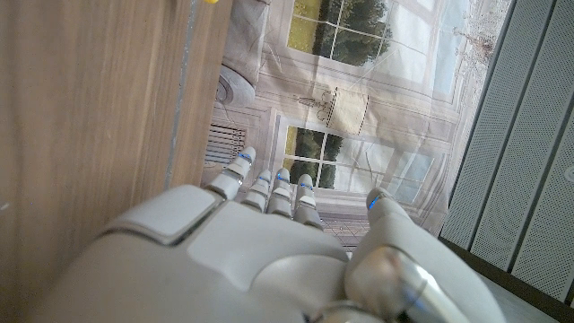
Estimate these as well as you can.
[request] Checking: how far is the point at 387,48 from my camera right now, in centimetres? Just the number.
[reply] 53.7
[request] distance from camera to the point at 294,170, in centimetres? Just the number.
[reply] 60.6
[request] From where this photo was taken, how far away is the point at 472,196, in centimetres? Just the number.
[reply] 119.5
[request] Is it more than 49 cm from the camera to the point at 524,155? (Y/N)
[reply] Y
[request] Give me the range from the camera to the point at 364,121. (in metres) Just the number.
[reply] 0.602
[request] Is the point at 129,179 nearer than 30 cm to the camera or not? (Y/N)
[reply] Y
